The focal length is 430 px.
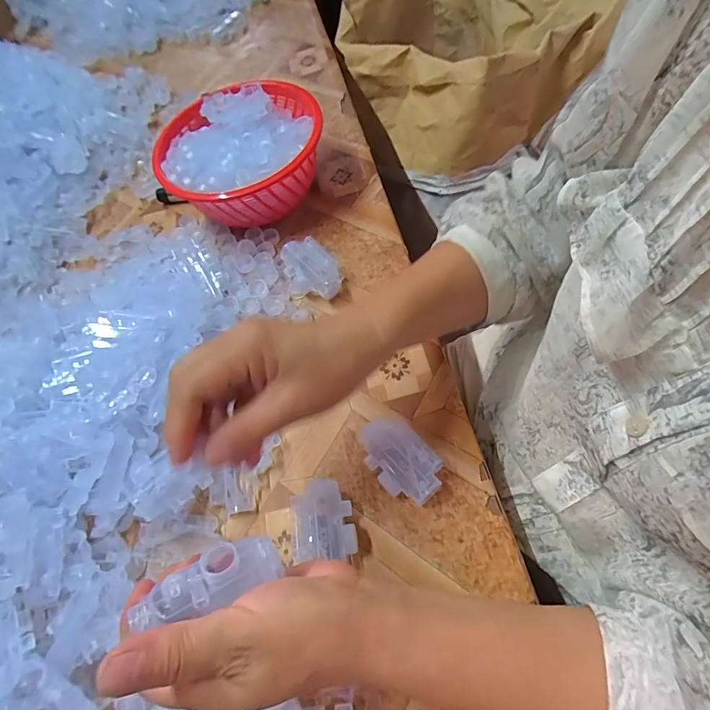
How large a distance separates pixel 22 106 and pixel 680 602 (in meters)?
0.842

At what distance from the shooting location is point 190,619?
7.56 inches

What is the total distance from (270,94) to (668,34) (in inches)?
16.23

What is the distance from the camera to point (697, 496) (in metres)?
0.178

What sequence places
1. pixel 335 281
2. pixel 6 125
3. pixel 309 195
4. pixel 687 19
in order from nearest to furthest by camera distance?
pixel 687 19 < pixel 335 281 < pixel 309 195 < pixel 6 125

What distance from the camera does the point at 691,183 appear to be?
0.185 metres

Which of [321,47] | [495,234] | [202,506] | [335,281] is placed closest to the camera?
[495,234]

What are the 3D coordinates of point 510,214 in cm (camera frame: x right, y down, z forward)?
(11.7, -10.6, 32.4)

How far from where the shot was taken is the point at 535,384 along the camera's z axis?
0.310 m

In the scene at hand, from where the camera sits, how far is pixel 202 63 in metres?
0.682

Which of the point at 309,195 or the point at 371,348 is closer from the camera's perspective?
the point at 371,348

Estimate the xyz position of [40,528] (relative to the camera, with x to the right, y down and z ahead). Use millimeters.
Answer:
(-232, 128, 317)

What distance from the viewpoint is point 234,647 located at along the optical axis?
0.185m

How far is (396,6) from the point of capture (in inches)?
30.18

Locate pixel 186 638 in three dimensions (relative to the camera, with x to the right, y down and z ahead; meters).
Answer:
(-0.072, 0.121, 0.183)

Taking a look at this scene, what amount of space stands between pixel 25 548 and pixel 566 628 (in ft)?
1.189

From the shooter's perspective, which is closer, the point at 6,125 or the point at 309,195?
the point at 309,195

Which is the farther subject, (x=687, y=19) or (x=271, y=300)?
(x=271, y=300)

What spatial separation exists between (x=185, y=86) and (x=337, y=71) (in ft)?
0.787

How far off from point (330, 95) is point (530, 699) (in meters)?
0.656

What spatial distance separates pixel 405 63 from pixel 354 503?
67.7 centimetres

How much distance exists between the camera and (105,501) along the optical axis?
338mm

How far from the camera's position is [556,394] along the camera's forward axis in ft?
0.983
